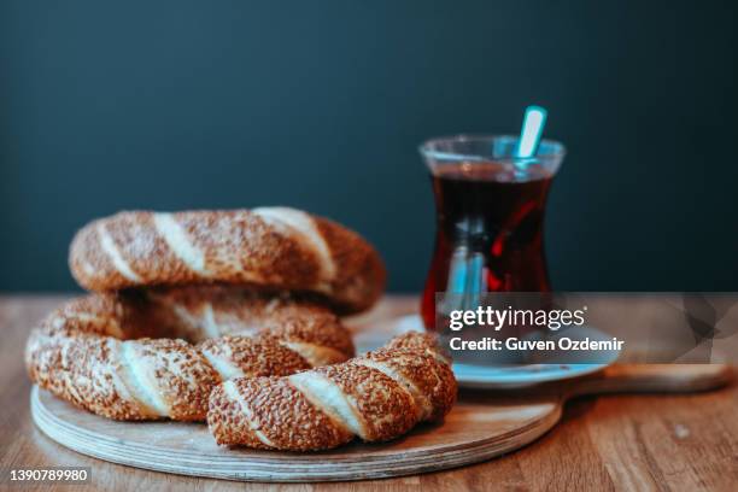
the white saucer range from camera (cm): 61.8
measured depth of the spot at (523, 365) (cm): 62.6
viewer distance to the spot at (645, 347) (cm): 65.3
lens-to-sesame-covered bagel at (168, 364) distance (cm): 57.7
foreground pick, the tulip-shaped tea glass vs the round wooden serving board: round wooden serving board
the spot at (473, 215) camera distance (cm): 64.3
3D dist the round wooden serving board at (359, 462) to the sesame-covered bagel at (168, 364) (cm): 9.0
